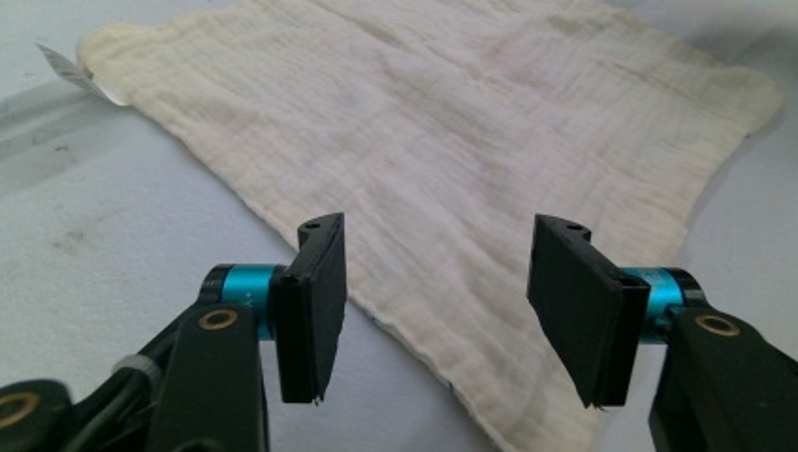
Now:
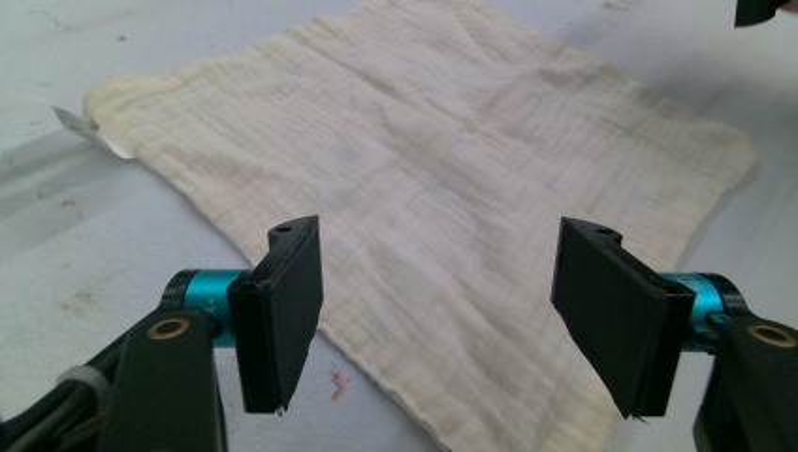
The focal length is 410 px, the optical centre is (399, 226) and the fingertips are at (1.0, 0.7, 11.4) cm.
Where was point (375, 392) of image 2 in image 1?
[372, 327]
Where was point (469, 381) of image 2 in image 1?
[471, 316]
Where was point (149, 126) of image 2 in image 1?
[143, 73]
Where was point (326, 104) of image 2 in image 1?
[325, 53]
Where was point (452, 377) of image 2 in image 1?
[453, 312]
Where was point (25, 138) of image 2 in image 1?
[20, 88]
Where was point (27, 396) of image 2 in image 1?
[20, 327]
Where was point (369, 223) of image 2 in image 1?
[368, 164]
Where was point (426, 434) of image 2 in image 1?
[424, 366]
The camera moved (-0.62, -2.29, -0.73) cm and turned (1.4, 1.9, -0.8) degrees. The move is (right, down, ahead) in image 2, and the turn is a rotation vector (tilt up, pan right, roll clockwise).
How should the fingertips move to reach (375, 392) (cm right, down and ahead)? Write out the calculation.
Match in image 1: (372, 327)
Lens distortion: small
Without the rotation = (372, 327) rotated by (-1.4, -1.9, 0.8) degrees = (357, 338)
Disparity in y = 338 - 392 = -54 px
Pixels from centre = 338 - 226 = 112 px
Depth = (focal length * move down - pixels from centre * move ahead) / disparity = (410 * (-2.29) - 112 * (-0.73)) / (-54) = (-938.9 - (-81.76)) / (-54) = -857.14 / (-54) = 15.9 cm
Right of the camera = (x - centre x) * depth / focal length = (375 - 399) * 15.9 / 410 = -0.9 cm
Down from the camera = (y - centre y) * depth / focal length = (392 - 226) * 15.9 / 410 = 6.4 cm
Offset = (right, down, depth) - fingertips = (-0.9, 6.4, 15.9) - (1.0, 0.7, 11.4) = (-1.9, 5.7, 4.5) cm
Would the fingertips close on that exact spot? no
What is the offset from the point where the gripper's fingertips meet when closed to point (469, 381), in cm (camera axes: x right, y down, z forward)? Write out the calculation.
Match in image 1: (471, 316)
Lens distortion: small
Without the rotation = (471, 316) rotated by (-1.4, -1.9, 0.8) degrees = (456, 327)
Disparity in y = 327 - 381 = -54 px
Pixels from centre = 327 - 226 = 101 px
Depth = (focal length * move down - pixels from centre * move ahead) / disparity = (410 * (-2.29) - 101 * (-0.73)) / (-54) = (-938.9 - (-73.73)) / (-54) = -865.17 / (-54) = 16.0 cm
Right of the camera = (x - centre x) * depth / focal length = (469 - 399) * 16.0 / 410 = 2.7 cm
Down from the camera = (y - centre y) * depth / focal length = (381 - 226) * 16.0 / 410 = 6.0 cm
Offset = (right, down, depth) - fingertips = (2.7, 6.0, 16.0) - (1.0, 0.7, 11.4) = (1.7, 5.3, 4.6) cm
Would the fingertips close on that exact spot? no
